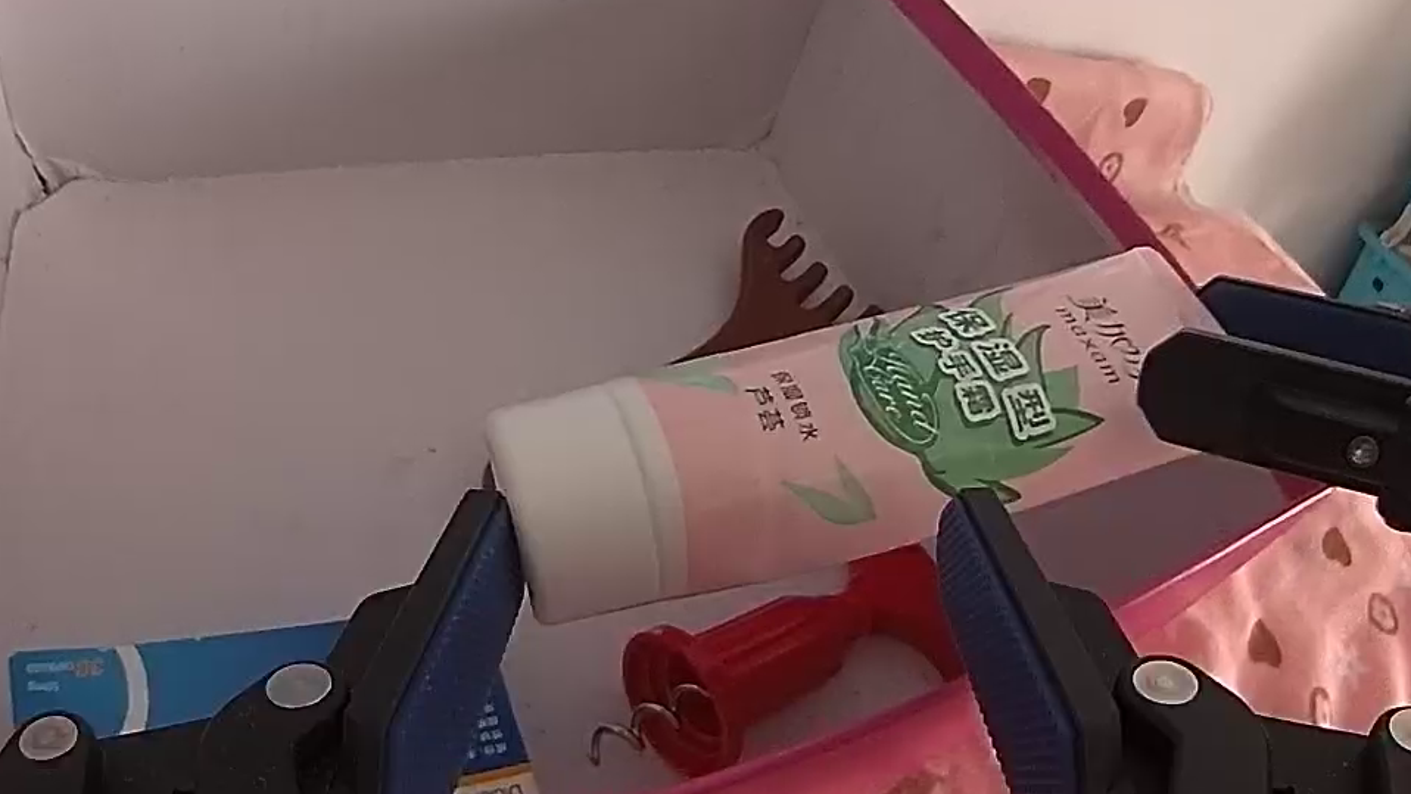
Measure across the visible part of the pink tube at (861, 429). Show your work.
True span ≈ 3.6 cm
Opposite edges: (836, 327), (892, 550)
Apparent span = √((892 − 836)² + (550 − 327)²) = 230 px
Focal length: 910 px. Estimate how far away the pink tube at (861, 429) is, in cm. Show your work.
Distance = focal length × true span ÷ apparent span = 910 × 3.6 ÷ 230 = 14.2 cm
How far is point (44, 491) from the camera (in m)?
0.177
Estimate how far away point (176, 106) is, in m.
0.244
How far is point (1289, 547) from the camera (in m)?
0.289
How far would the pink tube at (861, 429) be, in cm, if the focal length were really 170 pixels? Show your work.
Distance = focal length × true span ÷ apparent span = 170 × 3.6 ÷ 230 = 2.7 cm
